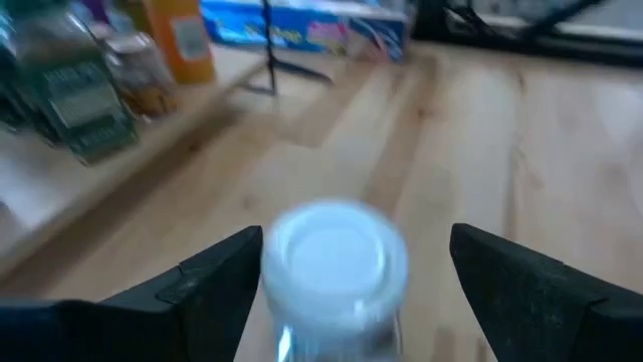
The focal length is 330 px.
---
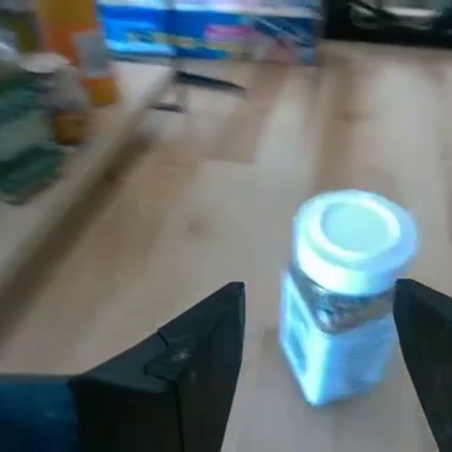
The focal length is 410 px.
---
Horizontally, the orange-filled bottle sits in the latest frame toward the left.
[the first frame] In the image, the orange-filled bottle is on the left.
